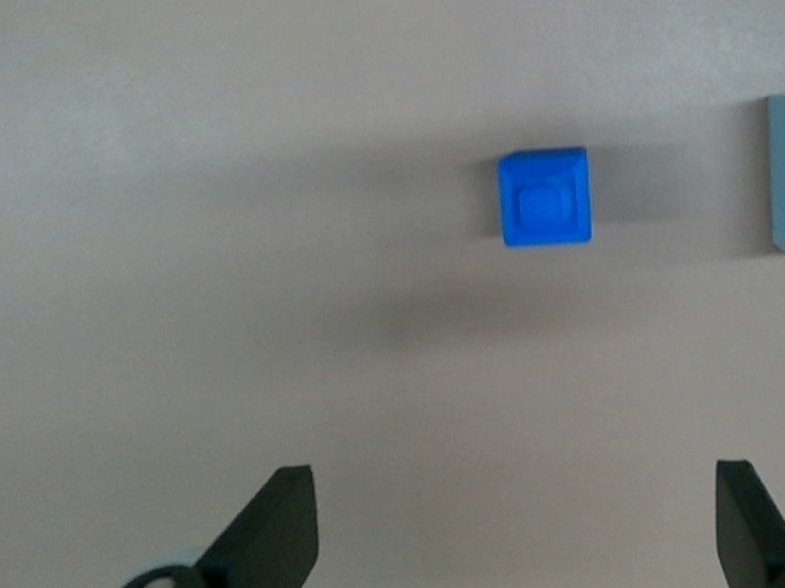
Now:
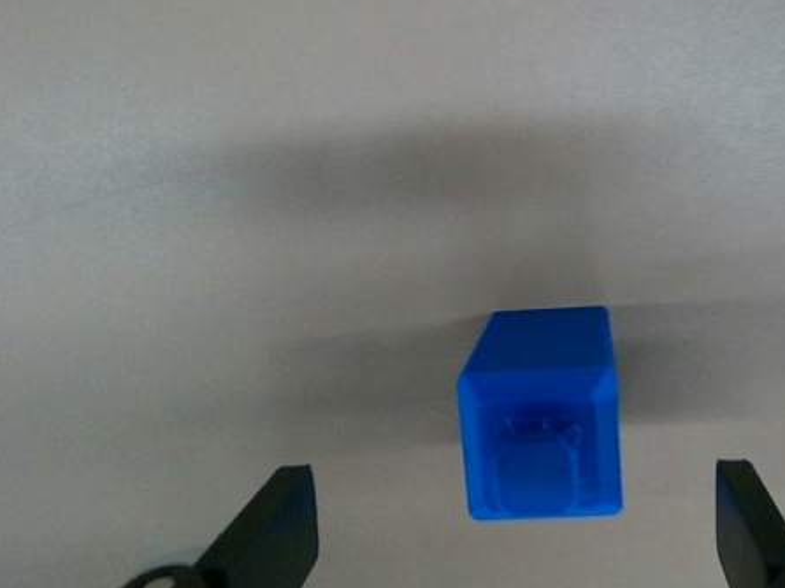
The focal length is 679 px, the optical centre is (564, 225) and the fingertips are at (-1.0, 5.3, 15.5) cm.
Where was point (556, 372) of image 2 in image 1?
[554, 158]
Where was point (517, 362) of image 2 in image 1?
[531, 157]
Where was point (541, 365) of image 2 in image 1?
[545, 156]
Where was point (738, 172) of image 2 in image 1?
[667, 62]
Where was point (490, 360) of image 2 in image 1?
[515, 158]
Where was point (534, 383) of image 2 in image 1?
[541, 164]
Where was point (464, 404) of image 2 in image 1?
[502, 176]
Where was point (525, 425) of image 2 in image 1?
[536, 183]
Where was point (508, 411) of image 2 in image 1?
[527, 179]
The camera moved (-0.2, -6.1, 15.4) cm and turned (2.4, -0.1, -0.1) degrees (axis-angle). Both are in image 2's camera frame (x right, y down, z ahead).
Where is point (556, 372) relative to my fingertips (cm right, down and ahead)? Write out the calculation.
Same point in image 1: (554, 158)
Lens distortion: small
Corrected for the turn = (554, 158) rotated by (-2.4, 0.1, 0.1) degrees = (555, 187)
Parallax in y = 187 - 372 = -185 px
Pixels from centre = 187 - 225 = -38 px
Depth = (focal length × move down - pixels from centre × move ahead) / parallax = (679 × (-6.1) - (-38) × 15.4) / (-185) = (-4141.9 - (-585.2)) / (-185) = -3556.7 / (-185) = 19.2 cm
Right of the camera = (x - centre x) × depth / focal length = (556 - 564) × 19.2 / 679 = -0.2 cm
Down from the camera = (y - centre y) × depth / focal length = (372 - 225) × 19.2 / 679 = 4.2 cm
From the fingertips = (right, down, depth) - fingertips = (-0.2, 4.2, 19.2) - (-1.0, 5.3, 15.5) = (0.8, -1.1, 3.7) cm
Between the fingers? no
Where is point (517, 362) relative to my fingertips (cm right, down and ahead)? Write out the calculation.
Same point in image 1: (531, 157)
Lens distortion: small
Corrected for the turn = (531, 157) rotated by (-2.4, 0.1, 0.1) degrees = (532, 186)
Parallax in y = 186 - 362 = -176 px
Pixels from centre = 186 - 225 = -39 px
Depth = (focal length × move down - pixels from centre × move ahead) / parallax = (679 × (-6.1) - (-39) × 15.4) / (-176) = (-4141.9 - (-600.6)) / (-176) = -3541.3 / (-176) = 20.1 cm
Right of the camera = (x - centre x) × depth / focal length = (517 - 564) × 20.1 / 679 = -1.4 cm
Down from the camera = (y - centre y) × depth / focal length = (362 - 225) × 20.1 / 679 = 4.1 cm
From the fingertips = (right, down, depth) - fingertips = (-1.4, 4.1, 20.1) - (-1.0, 5.3, 15.5) = (-0.4, -1.2, 4.6) cm
Between the fingers? no
